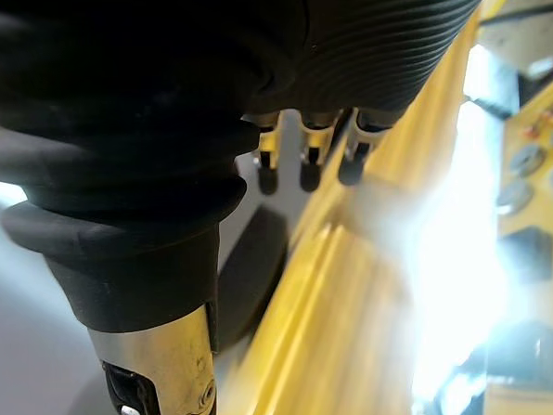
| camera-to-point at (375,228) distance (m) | 0.198 |
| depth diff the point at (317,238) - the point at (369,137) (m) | 0.042 |
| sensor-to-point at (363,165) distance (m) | 0.163 |
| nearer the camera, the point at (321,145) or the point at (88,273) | point at (88,273) |
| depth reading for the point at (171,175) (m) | 0.055 |
